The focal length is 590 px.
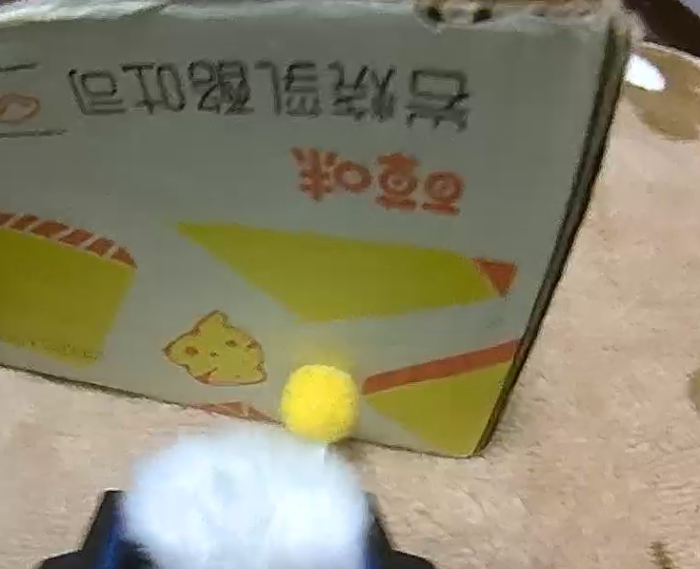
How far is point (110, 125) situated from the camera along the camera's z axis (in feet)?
0.267

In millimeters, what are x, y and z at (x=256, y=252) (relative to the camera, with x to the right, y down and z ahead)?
(-16, -6, 99)

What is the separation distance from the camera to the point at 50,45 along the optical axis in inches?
2.76

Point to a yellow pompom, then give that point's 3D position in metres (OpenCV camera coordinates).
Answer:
[316,404], at (-0.006, 0.023, 0.113)

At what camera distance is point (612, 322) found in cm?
17.0

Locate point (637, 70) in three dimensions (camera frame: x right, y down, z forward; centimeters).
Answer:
(15.8, -11.7, 27.5)

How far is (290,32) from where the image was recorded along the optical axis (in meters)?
0.067

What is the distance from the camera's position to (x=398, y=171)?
82 mm

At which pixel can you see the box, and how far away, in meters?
[200,182], 0.088 meters

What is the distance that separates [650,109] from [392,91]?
0.237m

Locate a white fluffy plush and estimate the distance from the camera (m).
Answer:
(249, 564), 0.090 m

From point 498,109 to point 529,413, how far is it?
0.100 meters

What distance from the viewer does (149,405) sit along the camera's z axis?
0.492 ft

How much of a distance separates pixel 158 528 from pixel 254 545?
0.058 ft

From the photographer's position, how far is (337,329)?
0.112 metres

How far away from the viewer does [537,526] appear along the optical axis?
0.128 meters

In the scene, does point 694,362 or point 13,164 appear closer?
point 13,164

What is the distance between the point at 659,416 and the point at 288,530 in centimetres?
11.4

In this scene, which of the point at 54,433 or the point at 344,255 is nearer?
the point at 344,255

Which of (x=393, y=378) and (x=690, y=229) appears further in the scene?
(x=690, y=229)
